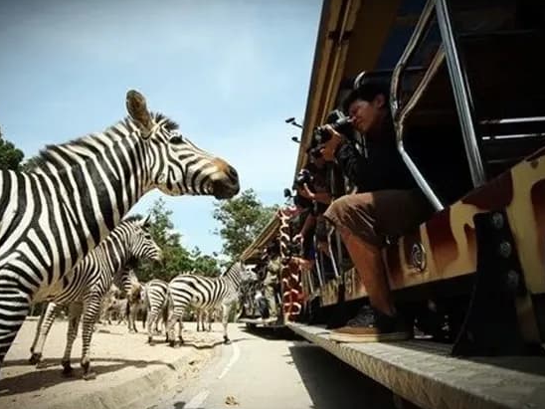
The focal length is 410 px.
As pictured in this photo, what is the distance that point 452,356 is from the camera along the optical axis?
144cm

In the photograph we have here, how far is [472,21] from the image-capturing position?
8.88ft

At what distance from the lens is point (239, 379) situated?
4.99 meters

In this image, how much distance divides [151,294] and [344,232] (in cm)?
1081

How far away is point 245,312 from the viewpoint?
1865 centimetres

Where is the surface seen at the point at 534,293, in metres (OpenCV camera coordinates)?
(0.77, 0.26, 1.30)

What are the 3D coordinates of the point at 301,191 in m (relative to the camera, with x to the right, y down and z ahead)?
(0.30, -0.13, 4.37)

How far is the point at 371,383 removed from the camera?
14.1ft

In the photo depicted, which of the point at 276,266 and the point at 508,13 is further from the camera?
the point at 276,266

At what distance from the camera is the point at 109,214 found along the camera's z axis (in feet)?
9.44

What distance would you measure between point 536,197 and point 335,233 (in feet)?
10.5

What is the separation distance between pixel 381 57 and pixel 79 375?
16.9 ft

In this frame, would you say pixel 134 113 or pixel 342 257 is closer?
pixel 134 113

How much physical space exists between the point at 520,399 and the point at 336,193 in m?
3.29

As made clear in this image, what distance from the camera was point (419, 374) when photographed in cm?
120

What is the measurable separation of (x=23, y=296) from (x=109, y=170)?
43.6 inches

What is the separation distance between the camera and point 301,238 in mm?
6374

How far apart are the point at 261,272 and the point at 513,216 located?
45.5 ft

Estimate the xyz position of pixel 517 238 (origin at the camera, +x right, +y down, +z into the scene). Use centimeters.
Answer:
(72, 10, 130)

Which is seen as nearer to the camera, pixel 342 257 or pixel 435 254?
pixel 435 254

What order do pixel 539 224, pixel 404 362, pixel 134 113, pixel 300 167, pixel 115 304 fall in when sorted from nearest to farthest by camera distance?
pixel 539 224 < pixel 404 362 < pixel 134 113 < pixel 300 167 < pixel 115 304

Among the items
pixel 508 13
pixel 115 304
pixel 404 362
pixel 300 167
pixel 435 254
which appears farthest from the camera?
pixel 115 304

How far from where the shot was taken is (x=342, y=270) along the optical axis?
3.88m
